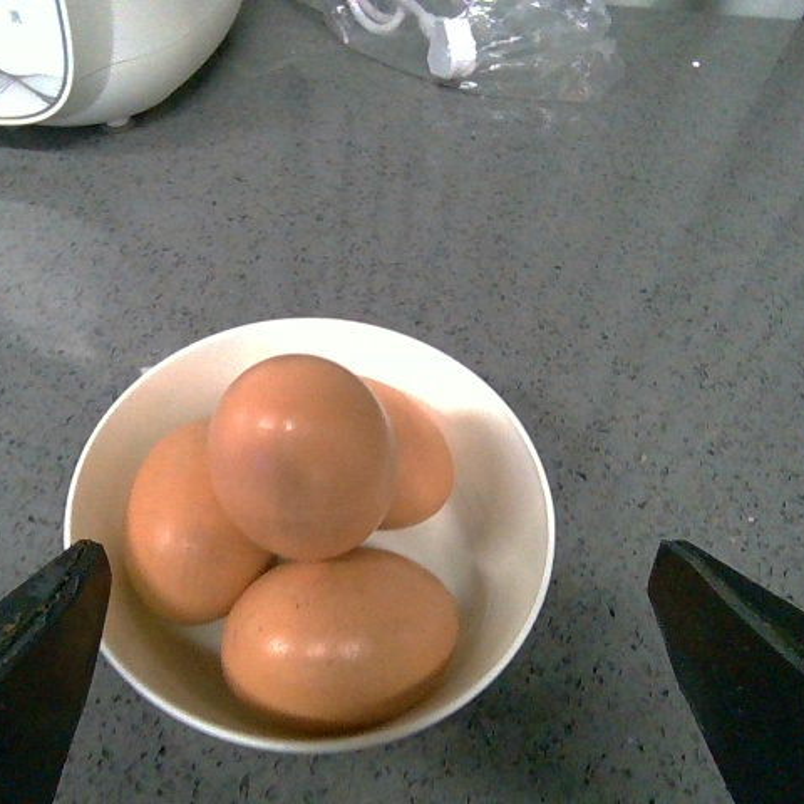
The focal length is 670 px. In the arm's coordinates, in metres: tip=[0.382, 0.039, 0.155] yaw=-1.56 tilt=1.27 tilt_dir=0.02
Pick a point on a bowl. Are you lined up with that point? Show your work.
Bowl: pixel (486, 545)
Where the gripper would land if lowered straight down: (352, 687)
Gap right in the picture ≈ 0.038 m
Gap up in the picture ≈ 0.045 m
Picture right, in the arm's axes = (cos(yaw), sin(yaw)) = (cos(-1.56), sin(-1.56)) = (0.011, -1.000)
Picture up, in the arm's axes = (-sin(yaw), cos(yaw)) = (1.000, 0.011)
Move = gap right × picture right + gap up × picture up = 0.038 × (0.011, -1.000) + 0.045 × (1.000, 0.011) = (0.045, -0.038) m
Goal = tip + move = (0.382, 0.039) + (0.045, -0.038) = (0.427, 0.001) m
Distance to move = √(0.045² + (-0.038)²) = 0.059 m
Lined up (within 0.02 m)? 0.059 ≥ 0.02, so no
